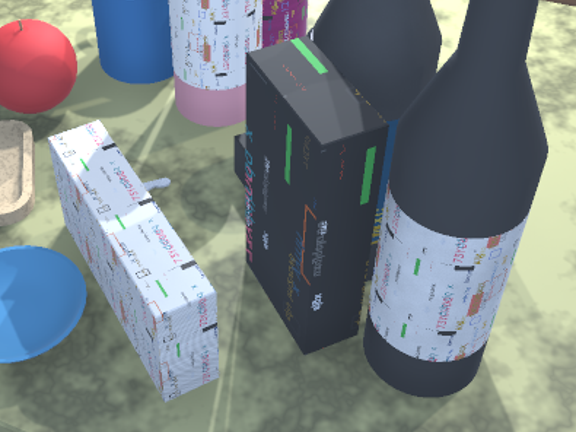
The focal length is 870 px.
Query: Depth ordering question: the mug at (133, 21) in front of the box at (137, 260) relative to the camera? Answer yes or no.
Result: No.
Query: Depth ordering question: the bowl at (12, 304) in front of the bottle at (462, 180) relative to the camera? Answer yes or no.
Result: No.
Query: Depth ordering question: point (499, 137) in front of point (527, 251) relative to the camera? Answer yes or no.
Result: Yes.
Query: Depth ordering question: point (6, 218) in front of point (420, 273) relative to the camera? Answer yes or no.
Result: No.
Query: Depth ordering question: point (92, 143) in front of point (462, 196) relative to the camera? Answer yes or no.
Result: No.
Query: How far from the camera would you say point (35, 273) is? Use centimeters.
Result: 61.7 centimetres.
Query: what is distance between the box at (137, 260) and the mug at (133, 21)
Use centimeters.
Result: 29.0 centimetres.
